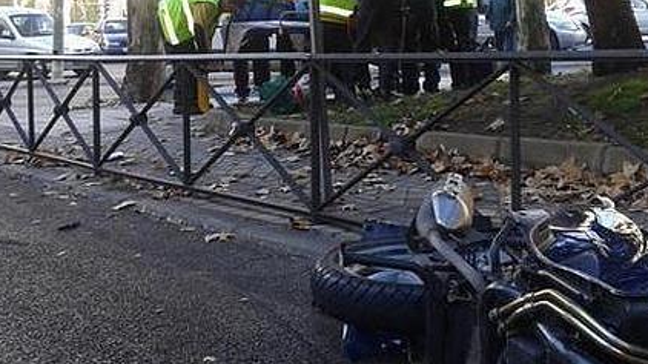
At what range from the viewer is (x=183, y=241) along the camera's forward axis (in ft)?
22.2

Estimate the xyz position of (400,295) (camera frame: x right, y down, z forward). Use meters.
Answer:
(0.25, 0.37, 3.61)

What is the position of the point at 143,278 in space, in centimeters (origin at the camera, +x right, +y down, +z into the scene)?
(-95, 51, 585)

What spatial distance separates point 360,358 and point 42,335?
1.59 meters

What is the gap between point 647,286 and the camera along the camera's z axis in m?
2.61

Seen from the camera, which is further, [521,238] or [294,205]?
[294,205]

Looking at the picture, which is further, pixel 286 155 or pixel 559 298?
pixel 286 155

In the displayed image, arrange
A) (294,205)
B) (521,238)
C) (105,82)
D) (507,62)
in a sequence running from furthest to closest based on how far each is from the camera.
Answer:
(105,82) → (294,205) → (507,62) → (521,238)

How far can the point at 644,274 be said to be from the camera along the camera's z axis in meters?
2.64

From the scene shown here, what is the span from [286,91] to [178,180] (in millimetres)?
1646

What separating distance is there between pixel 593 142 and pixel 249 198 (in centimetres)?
238

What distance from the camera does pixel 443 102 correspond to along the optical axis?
8.42 meters

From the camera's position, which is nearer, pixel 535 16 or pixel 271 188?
pixel 271 188

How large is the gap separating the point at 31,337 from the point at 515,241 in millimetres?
2511

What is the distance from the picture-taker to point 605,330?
2.44 metres

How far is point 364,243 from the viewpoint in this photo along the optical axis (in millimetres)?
4182

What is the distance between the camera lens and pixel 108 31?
108 ft

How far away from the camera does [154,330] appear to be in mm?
4884

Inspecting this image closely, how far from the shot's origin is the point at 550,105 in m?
7.75

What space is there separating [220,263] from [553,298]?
3756 mm

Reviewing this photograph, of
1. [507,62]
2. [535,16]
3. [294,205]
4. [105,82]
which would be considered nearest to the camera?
[507,62]

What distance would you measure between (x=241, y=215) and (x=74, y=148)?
384 cm

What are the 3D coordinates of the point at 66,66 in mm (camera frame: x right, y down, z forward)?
(-2282, -1025, 9877)
